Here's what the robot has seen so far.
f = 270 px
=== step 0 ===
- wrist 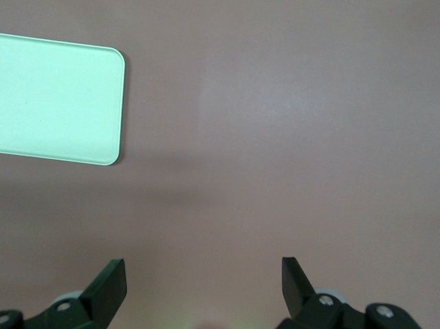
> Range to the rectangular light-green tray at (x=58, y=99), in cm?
60.5 centimeters.
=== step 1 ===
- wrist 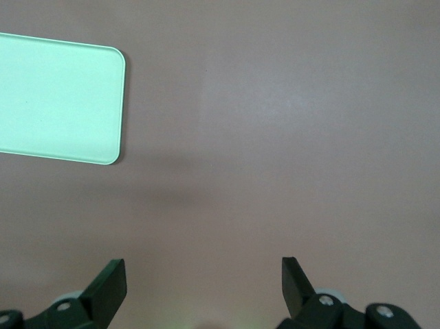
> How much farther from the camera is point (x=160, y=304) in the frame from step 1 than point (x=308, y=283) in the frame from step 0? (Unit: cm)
56.5 centimeters.
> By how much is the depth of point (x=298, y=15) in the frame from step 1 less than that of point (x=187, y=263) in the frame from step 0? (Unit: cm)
9.2 centimeters.
